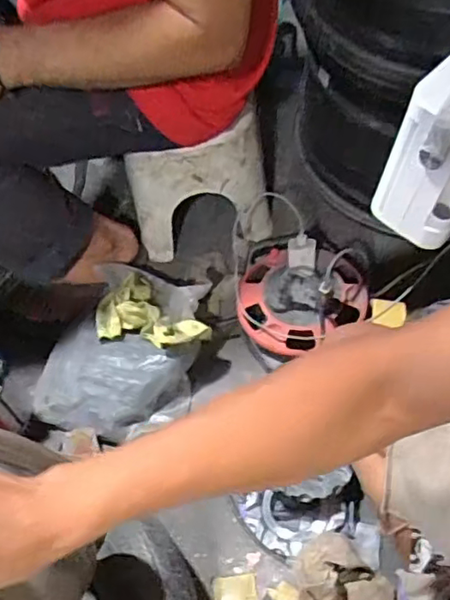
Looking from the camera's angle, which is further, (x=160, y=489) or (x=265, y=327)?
(x=265, y=327)

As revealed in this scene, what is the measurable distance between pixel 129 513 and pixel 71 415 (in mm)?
549

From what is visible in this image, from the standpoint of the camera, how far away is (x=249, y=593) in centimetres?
73.0

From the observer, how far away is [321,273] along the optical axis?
90.1 centimetres

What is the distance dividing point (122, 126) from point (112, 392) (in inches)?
14.28

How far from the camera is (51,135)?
0.786m

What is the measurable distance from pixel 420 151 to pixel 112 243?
1.782 ft

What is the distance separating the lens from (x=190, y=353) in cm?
89.5

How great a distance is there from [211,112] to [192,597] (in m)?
0.625

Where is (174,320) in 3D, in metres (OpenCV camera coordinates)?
(-0.079, 0.040, 0.929)

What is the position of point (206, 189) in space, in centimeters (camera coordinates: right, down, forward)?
(-2.8, -16.5, 96.0)

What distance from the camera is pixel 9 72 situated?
0.689 m

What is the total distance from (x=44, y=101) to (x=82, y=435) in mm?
455

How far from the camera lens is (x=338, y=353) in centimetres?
37.6

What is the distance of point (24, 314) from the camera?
3.212 ft

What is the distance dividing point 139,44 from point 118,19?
0.031 metres

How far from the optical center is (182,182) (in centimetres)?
94.1

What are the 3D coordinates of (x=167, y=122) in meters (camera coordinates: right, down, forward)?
(-0.073, -0.223, 0.812)

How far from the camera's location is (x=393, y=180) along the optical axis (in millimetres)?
648
